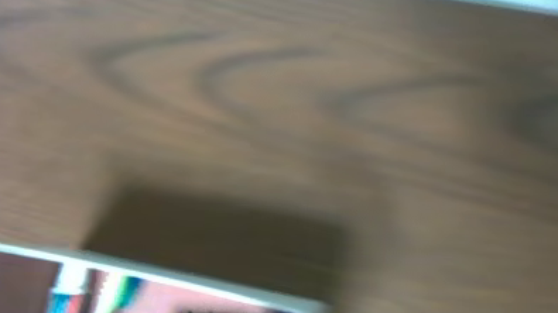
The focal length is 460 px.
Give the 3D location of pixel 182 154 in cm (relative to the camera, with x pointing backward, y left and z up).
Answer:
(-35.9, 7.1, 0.1)

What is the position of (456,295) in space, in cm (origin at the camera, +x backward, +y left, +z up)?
(-29.5, -12.1, -9.5)

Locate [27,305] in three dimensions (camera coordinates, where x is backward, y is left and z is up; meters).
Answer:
(-0.312, 0.162, -0.097)

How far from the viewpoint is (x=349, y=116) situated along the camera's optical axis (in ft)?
1.123

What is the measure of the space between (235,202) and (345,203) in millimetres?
81

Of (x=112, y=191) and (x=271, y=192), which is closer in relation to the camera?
(x=271, y=192)

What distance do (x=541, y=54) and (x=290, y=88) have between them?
19.1 cm

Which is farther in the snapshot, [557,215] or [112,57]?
[112,57]

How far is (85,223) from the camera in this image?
360 millimetres

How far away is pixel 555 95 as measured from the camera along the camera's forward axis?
0.317m

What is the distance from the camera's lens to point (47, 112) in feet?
1.280

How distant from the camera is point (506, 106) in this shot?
0.322 metres

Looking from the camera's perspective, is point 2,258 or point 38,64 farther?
point 38,64

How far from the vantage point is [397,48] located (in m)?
0.349

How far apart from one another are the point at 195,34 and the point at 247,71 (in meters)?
0.055

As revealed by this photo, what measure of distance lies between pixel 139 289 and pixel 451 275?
0.220m

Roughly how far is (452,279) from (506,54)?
0.570 feet

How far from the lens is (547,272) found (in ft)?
0.943

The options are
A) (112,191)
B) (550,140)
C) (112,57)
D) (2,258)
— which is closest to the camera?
(2,258)

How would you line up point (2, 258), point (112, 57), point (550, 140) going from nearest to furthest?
point (2, 258) < point (550, 140) < point (112, 57)

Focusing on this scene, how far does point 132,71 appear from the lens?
0.386m

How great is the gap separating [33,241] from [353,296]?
0.798 feet

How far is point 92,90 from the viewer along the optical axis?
388mm
